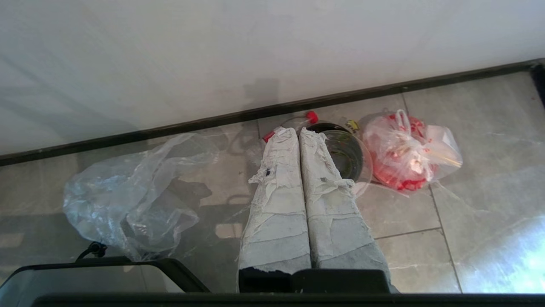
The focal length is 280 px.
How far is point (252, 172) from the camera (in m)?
0.731
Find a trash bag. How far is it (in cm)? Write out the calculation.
Location: (413, 147)
Endpoints: (373, 164), (449, 130)
Apparent span = √((449 - 373)² + (164 - 130)²) = 83 px
Real span ≈ 19.0 cm
Distance from the camera = focal length · real span / apparent span = 280 · 19.0 / 83 = 64.1 cm
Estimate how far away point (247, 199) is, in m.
0.715
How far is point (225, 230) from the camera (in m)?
0.695
